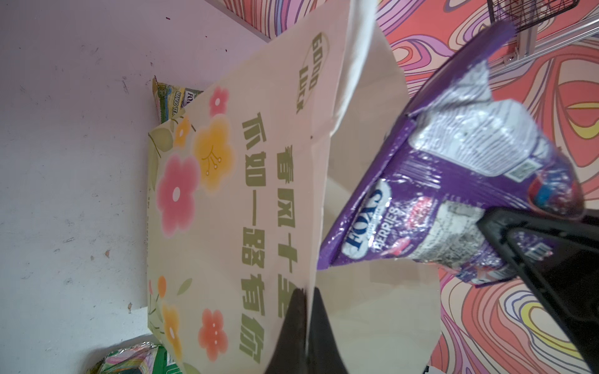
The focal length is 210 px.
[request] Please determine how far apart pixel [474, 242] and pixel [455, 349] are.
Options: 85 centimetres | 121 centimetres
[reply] 85 centimetres
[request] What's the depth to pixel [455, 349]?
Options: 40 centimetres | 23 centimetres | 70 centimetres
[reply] 70 centimetres
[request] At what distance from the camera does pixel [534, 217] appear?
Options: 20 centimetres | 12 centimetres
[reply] 12 centimetres
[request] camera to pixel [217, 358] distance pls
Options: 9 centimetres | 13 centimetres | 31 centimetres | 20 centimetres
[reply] 13 centimetres
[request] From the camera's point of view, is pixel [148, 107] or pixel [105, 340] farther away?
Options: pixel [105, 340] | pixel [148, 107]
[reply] pixel [148, 107]
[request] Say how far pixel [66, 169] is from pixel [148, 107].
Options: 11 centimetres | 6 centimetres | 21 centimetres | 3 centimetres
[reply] 11 centimetres
